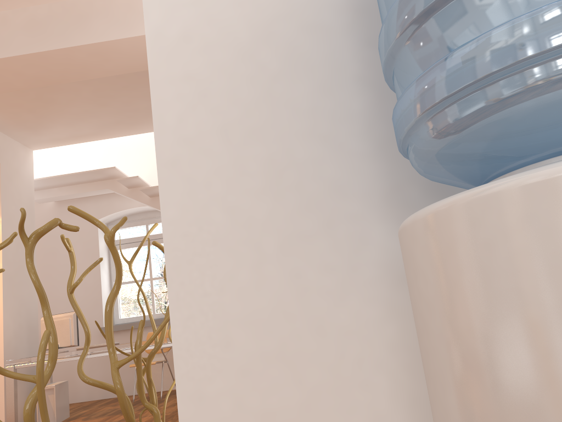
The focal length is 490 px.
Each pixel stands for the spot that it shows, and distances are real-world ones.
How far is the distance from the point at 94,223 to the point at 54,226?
0.14 m

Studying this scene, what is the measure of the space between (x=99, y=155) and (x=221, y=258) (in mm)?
7533

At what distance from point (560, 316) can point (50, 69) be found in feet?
14.1

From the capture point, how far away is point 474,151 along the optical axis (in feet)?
1.59

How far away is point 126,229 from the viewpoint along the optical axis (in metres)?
9.63

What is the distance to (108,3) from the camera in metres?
3.73

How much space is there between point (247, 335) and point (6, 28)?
3.95m

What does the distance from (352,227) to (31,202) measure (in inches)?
252

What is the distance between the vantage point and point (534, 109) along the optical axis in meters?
0.42

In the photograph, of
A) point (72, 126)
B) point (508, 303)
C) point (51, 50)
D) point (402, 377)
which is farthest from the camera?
point (72, 126)

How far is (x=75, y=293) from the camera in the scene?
730 cm

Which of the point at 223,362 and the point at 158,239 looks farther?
the point at 158,239

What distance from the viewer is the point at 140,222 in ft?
25.6

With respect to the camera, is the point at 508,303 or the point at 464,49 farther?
the point at 464,49

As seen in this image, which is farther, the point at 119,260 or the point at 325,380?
the point at 119,260

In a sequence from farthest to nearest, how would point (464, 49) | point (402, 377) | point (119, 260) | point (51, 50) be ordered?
1. point (51, 50)
2. point (119, 260)
3. point (402, 377)
4. point (464, 49)

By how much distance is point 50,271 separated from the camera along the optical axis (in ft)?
24.3

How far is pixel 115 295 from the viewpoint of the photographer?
104cm

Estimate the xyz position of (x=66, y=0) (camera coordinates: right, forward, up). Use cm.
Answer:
(-165, 375, 162)

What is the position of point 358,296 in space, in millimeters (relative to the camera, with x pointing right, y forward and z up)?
(122, 771, -135)

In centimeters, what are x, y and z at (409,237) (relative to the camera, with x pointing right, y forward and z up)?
(13, 50, -3)

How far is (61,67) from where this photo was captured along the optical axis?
12.9 ft

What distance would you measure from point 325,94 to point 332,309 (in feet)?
1.20
